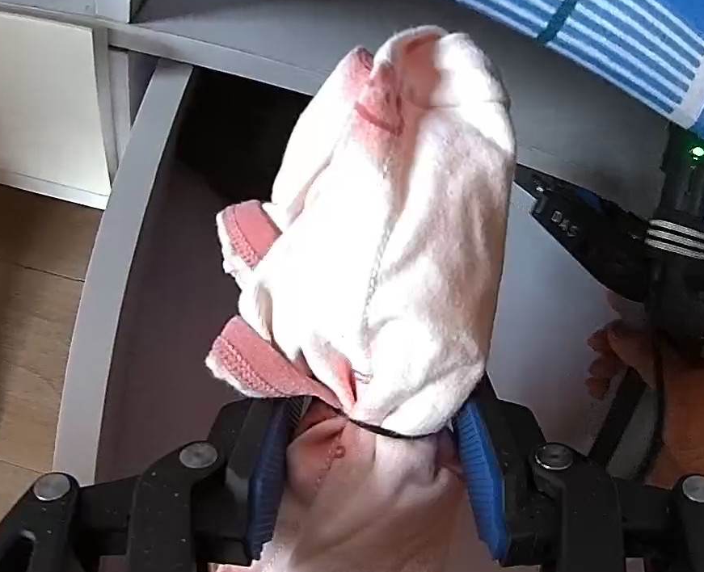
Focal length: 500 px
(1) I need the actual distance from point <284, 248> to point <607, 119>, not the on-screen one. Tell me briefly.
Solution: That's roughly 29.7 centimeters.
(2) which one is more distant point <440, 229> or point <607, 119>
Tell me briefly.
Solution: Point <607, 119> is the farther one.
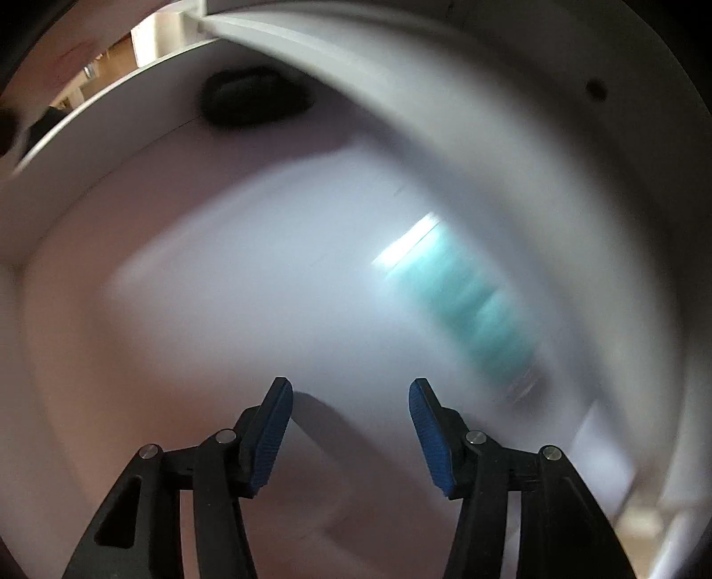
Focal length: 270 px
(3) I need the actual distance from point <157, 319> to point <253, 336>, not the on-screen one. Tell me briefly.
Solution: That's roughly 5.8 centimeters.
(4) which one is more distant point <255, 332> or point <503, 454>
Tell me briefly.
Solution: Point <255, 332> is the farther one.
